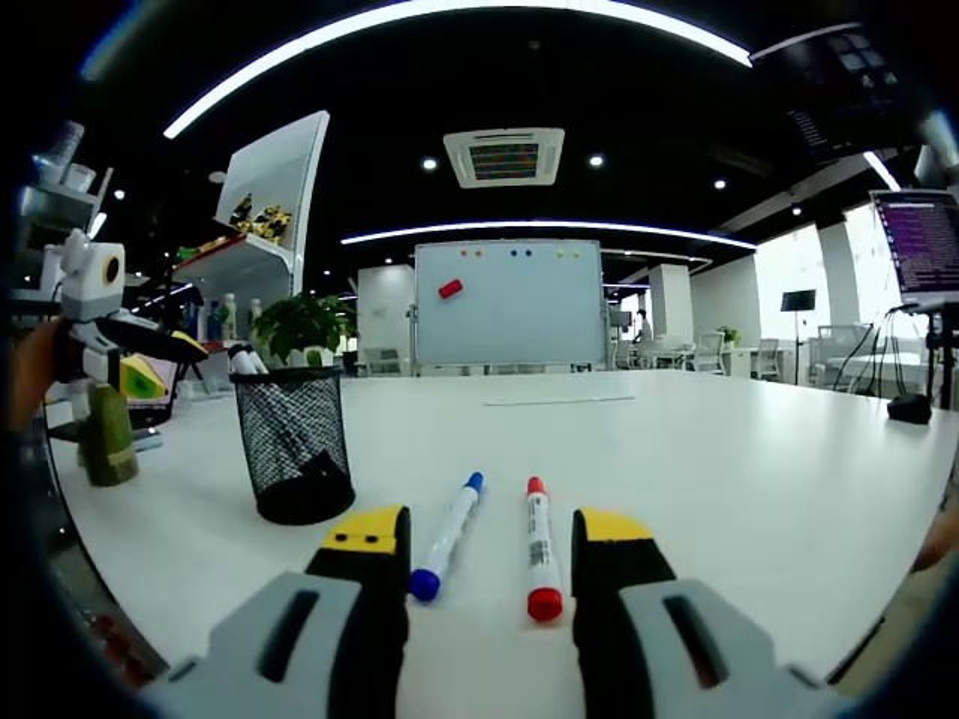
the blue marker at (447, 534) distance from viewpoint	5.6 inches
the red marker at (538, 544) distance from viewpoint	5.0 inches
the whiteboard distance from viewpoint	56.0 inches
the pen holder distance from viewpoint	6.2 inches
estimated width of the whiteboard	23.0 inches
